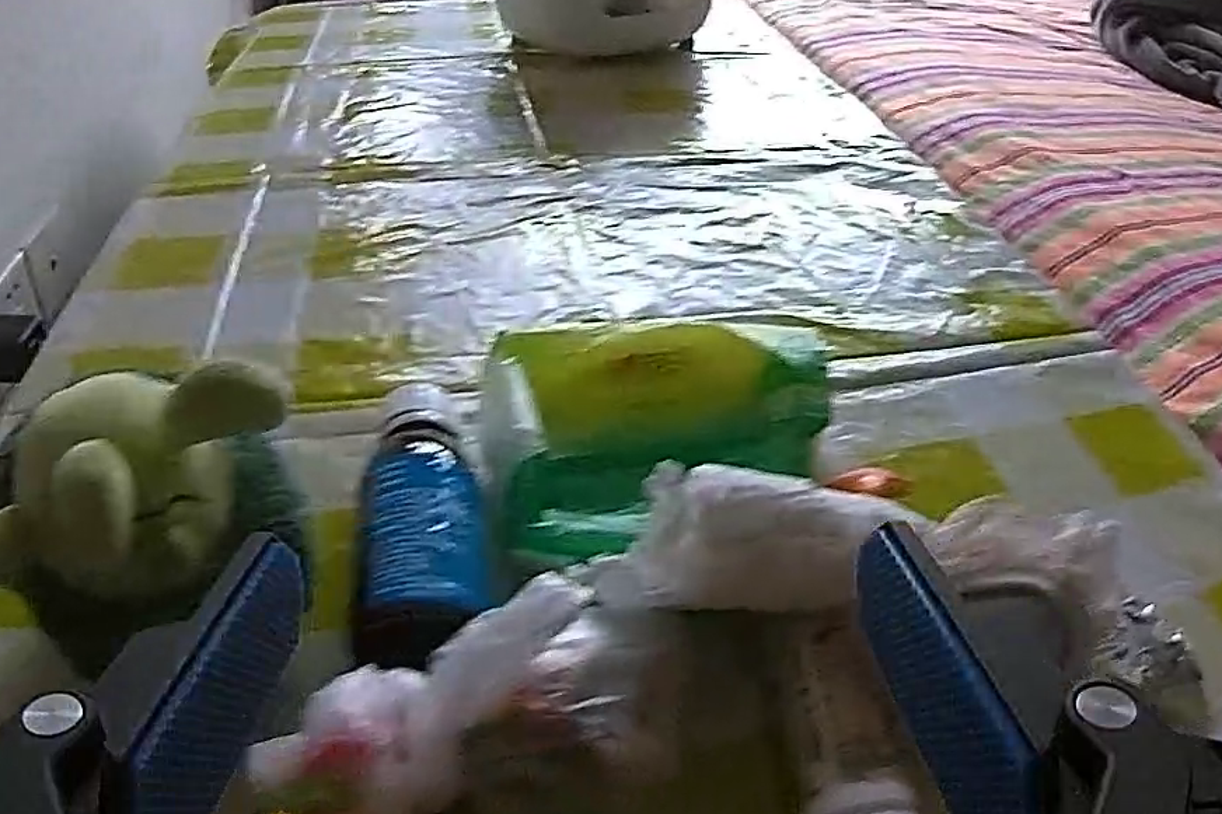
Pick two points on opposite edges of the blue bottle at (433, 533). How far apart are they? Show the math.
True size ~ 3.9 cm
Edge pixels: (356, 533), (488, 533)
Size in the image = 488 - 356 = 132 px
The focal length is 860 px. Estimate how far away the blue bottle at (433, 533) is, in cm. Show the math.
Depth = focal length * true size / size in the image = 860 * 3.9 / 132 = 25.4 cm
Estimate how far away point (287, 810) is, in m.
0.155
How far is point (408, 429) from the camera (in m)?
0.285
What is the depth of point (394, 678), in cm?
18.5
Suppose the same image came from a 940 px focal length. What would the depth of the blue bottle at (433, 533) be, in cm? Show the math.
Depth = focal length * true size / size in the image = 940 * 3.9 / 132 = 27.8 cm
